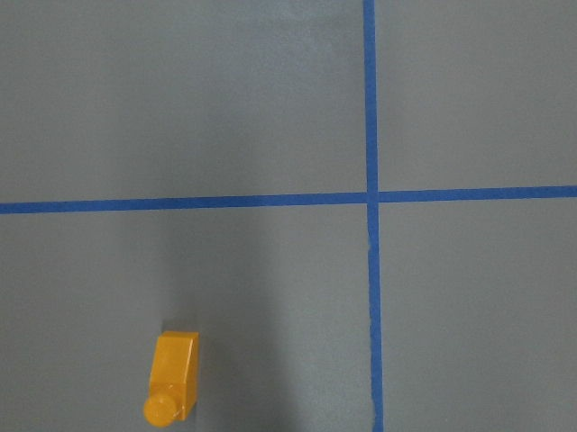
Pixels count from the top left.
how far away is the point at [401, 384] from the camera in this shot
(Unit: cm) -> 37.0 centimeters.
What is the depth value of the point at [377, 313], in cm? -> 36.9 centimeters.
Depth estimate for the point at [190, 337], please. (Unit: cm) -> 35.7 centimeters.
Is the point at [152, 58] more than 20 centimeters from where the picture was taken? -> Yes.
